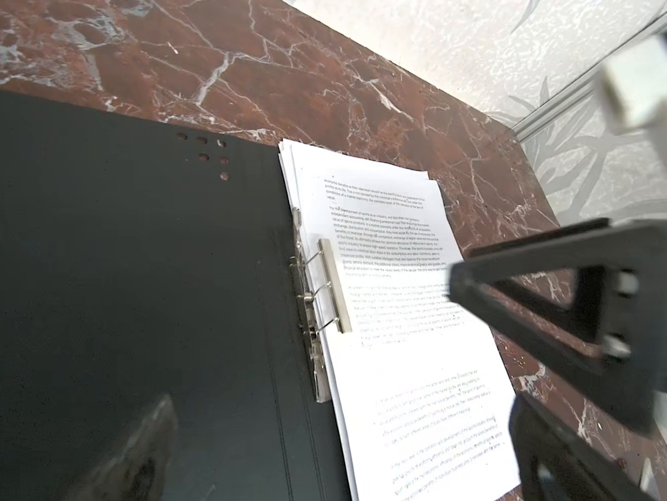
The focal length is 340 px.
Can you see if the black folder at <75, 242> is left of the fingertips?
yes
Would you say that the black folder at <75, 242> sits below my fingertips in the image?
No.
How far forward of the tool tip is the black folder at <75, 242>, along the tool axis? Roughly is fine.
Roughly 0.11 m ahead of the tips.
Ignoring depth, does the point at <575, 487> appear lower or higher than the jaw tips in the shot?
The point at <575, 487> is lower in the shot.
